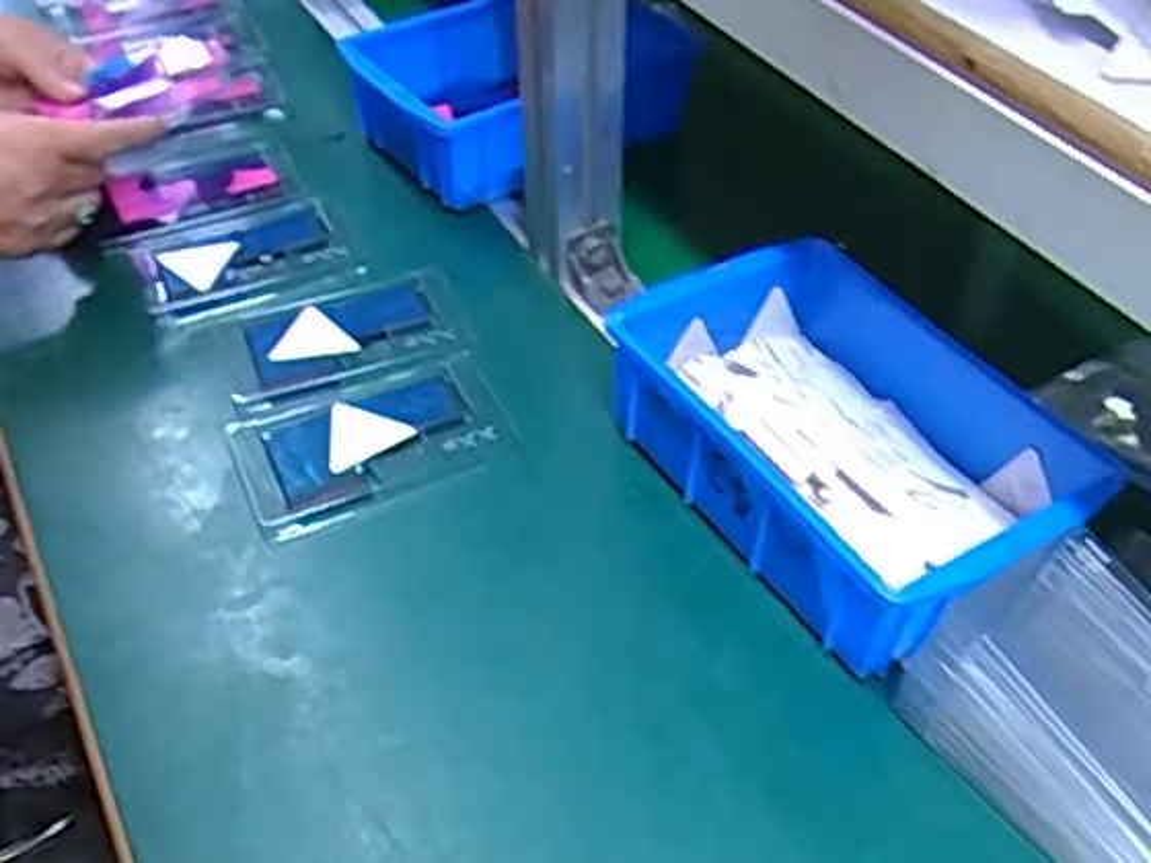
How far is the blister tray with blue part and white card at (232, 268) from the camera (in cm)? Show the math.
Edges: (142, 291), (348, 235)
Physical size ≈ 12.3 cm
Apparent size = √((348 - 142)² + (291 - 235)²) = 213 px
Focal length ≈ 1170 px
Depth = focal length × physical size / apparent size = 1170 × 12.3 / 213 = 67.6 cm
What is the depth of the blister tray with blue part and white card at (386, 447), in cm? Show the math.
Edges: (244, 489), (499, 404)
Physical size ≈ 13.2 cm
Apparent size = √((499 - 244)² + (489 - 404)²) = 269 px
Depth = focal length × physical size / apparent size = 1170 × 13.2 / 269 = 57.4 cm
